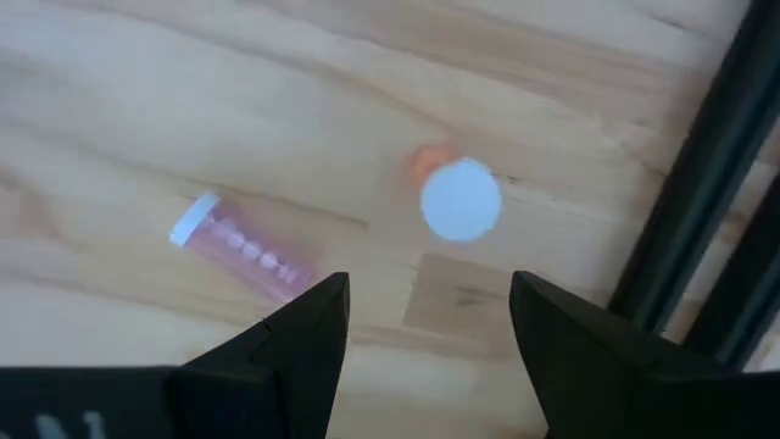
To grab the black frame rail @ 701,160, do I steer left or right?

right

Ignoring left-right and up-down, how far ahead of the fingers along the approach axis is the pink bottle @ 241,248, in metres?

0.08 m

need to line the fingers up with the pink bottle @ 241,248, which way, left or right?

left

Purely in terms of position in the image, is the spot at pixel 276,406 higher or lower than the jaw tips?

lower

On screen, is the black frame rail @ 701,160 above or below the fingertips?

above

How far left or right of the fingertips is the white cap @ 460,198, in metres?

right: 0.01 m

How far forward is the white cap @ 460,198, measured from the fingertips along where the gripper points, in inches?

1 in

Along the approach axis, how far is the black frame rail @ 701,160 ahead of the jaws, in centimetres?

8 cm

